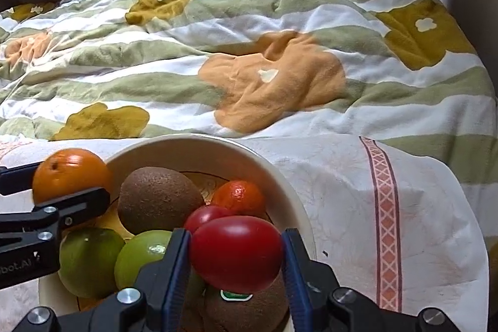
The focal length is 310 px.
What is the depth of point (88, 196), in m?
0.166
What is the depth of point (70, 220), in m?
0.151
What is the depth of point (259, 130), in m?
0.502
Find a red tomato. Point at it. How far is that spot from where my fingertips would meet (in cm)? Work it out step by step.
Where the fingertips would meet: at (236, 245), depth ≈ 12.9 cm
Red tomato: at (237, 252), depth ≈ 9.9 cm
Forward = object depth - fingertip depth = 9.9 - 12.9 = -3.0 cm
Right of the fingertips ≈ 0.0 cm
Down from the fingertips ≈ -0.6 cm
Total distance = sqrt(forward^2 + right^2 + down^2) = sqrt((-3.0)^2 + 0.0^2 + (-0.6)^2) = 3.1 cm
